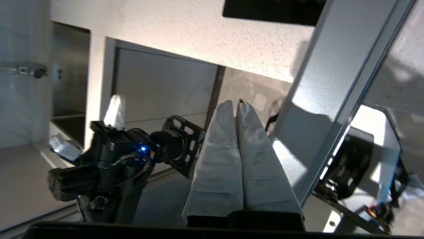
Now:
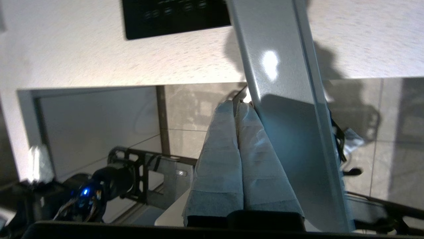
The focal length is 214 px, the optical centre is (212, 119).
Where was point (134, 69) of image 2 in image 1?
[220, 47]
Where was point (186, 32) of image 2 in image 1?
[290, 24]
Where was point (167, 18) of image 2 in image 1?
[274, 5]
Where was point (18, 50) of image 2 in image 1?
[118, 2]
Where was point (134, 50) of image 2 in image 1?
[226, 29]
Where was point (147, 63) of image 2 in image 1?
[235, 45]
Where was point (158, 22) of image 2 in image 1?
[262, 6]
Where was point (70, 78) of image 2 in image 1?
[155, 39]
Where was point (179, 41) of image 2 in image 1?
[278, 32]
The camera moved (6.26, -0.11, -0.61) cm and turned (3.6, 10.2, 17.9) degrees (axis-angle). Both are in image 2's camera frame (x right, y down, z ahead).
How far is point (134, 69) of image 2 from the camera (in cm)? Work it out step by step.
Same point in image 1: (220, 47)
Lens distortion: small
Without the rotation = (220, 47) rotated by (-3.6, -10.2, -17.9) degrees = (162, 67)
Shift in x = 162 − 134 = 28 px
Pixels from centre = 162 − 212 = -50 px
Depth = (focal length × move right − pixels from centre × move ahead) ÷ shift = (214 × 6.26 − (-50) × (-0.61)) ÷ 28 = (1339.64 − 30.5) ÷ 28 = 1309.14 ÷ 28 = 46.8 cm
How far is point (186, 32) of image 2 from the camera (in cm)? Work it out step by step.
Same point in image 1: (290, 24)
Lens distortion: small
Without the rotation = (290, 24) rotated by (-3.6, -10.2, -17.9) degrees = (220, 30)
Shift in x = 220 − 186 = 34 px
Pixels from centre = 220 − 212 = 8 px
Depth = (focal length × move right − pixels from centre × move ahead) ÷ shift = (214 × 6.26 − 8 × (-0.61)) ÷ 34 = (1339.64 − (-4.88)) ÷ 34 = 1344.52 ÷ 34 = 39.5 cm
